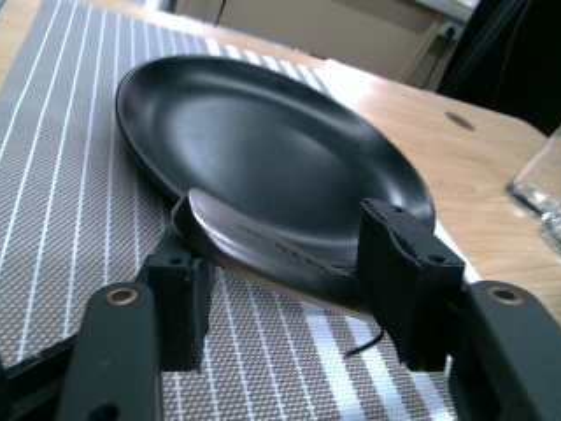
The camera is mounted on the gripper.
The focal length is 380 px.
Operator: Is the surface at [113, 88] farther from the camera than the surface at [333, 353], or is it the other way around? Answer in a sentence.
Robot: The surface at [113, 88] is further away.
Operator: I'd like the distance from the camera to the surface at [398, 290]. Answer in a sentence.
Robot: I'd estimate 8.5cm.
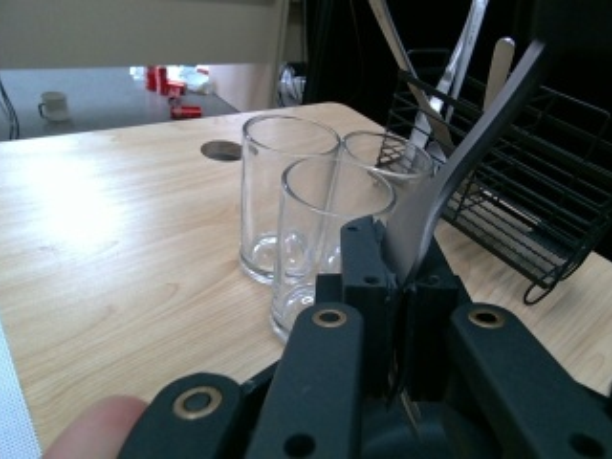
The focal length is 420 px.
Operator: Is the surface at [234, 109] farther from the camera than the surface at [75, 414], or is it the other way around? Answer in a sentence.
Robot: The surface at [234, 109] is further away.
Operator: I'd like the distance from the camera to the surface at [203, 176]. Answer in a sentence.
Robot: I'd estimate 41.9cm.
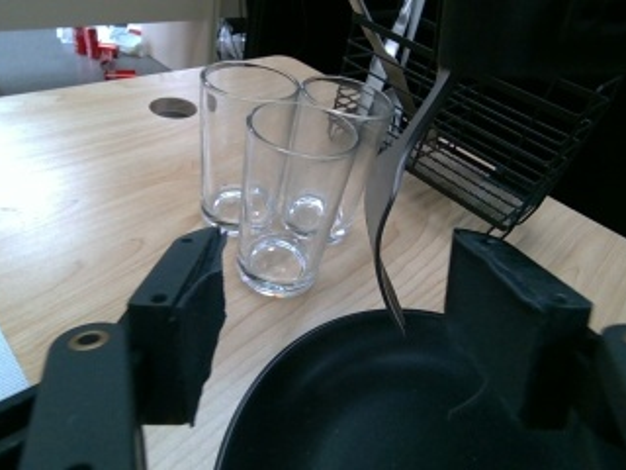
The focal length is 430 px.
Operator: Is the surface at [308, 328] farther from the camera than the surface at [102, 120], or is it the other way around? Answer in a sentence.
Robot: The surface at [102, 120] is further away.
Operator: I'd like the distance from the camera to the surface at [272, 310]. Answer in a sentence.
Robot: I'd estimate 27.3cm.
